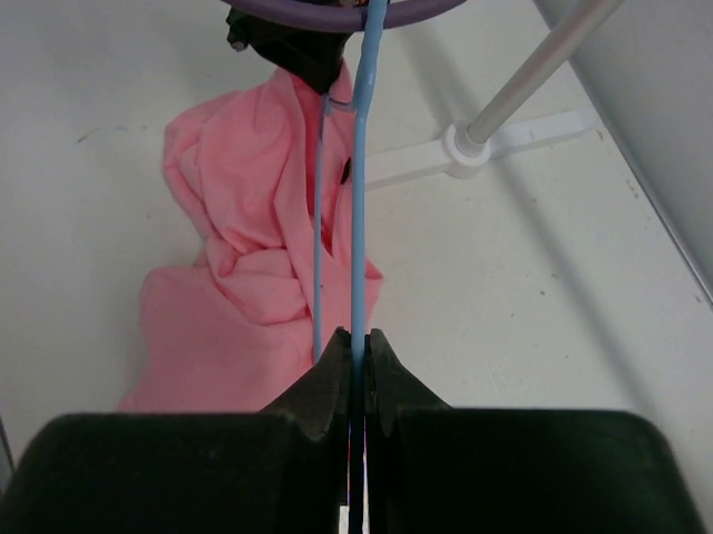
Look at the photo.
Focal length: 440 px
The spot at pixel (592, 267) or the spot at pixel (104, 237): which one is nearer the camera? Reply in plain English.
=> It's the spot at pixel (104, 237).
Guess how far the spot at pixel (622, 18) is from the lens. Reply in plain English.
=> Maybe 539 mm.
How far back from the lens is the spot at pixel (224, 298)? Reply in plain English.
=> Somewhere near 328 mm.
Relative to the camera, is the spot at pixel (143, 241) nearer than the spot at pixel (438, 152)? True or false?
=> true
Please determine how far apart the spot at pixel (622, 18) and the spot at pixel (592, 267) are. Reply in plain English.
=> Best guess: 321 mm.
